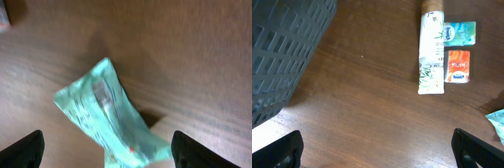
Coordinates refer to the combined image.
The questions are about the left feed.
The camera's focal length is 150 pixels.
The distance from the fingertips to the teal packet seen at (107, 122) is 3 centimeters.
